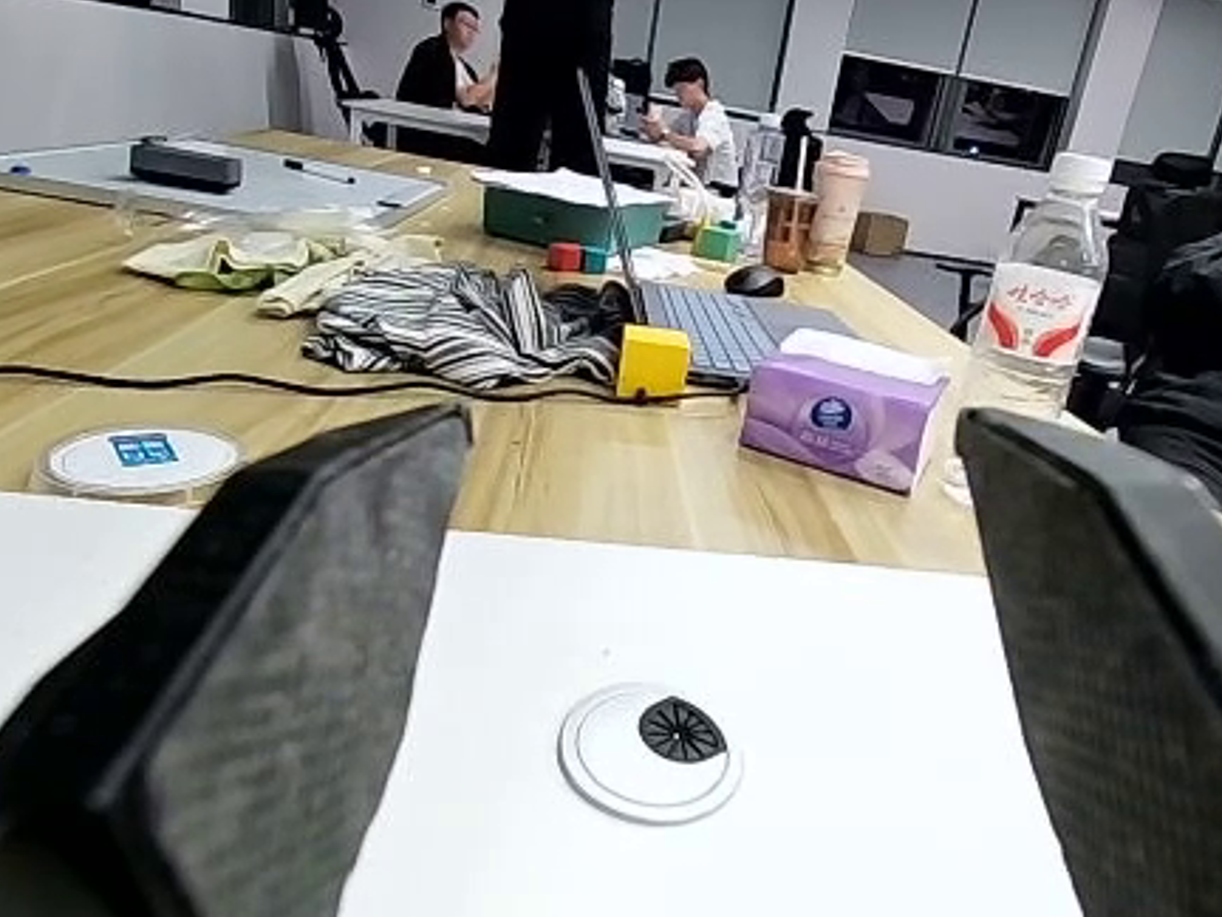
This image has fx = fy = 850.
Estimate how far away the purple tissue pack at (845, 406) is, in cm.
54.5
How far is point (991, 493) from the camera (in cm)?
8.9
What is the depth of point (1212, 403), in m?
1.09
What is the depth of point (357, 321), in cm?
61.5
